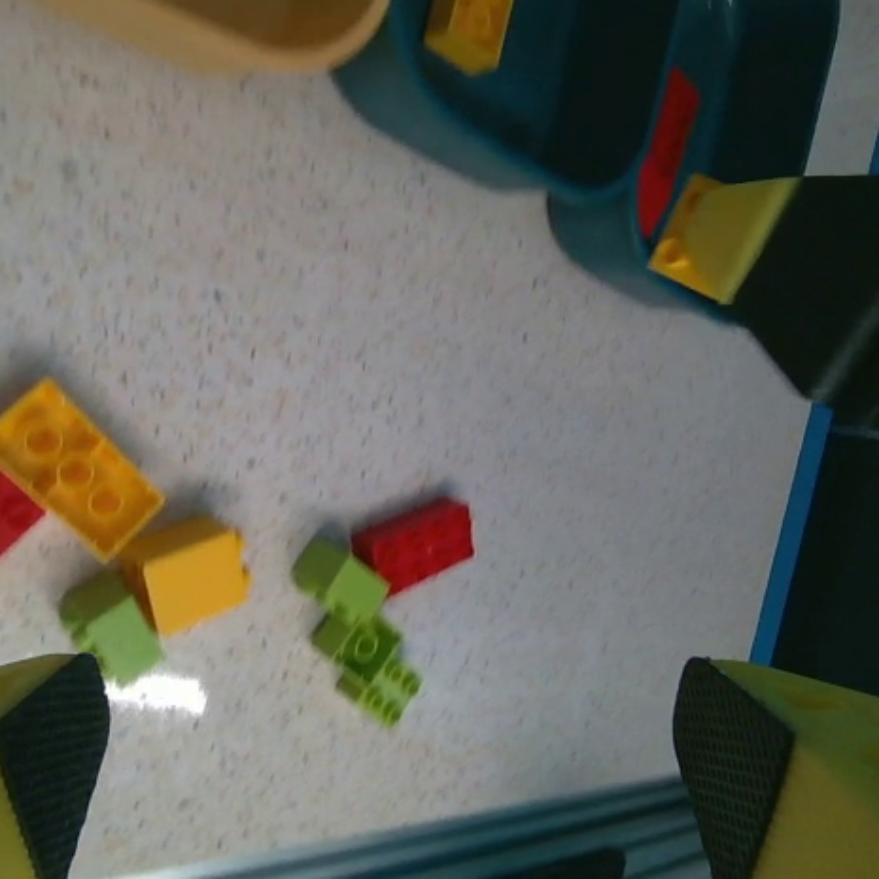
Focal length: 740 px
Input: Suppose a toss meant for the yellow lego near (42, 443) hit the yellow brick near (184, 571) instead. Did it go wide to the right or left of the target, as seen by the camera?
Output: Right.
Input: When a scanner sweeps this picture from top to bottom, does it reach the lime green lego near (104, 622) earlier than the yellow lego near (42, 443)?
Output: No.
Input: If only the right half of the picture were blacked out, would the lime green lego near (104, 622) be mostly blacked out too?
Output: No.
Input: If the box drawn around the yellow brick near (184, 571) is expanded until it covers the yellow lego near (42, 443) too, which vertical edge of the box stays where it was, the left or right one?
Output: Right.
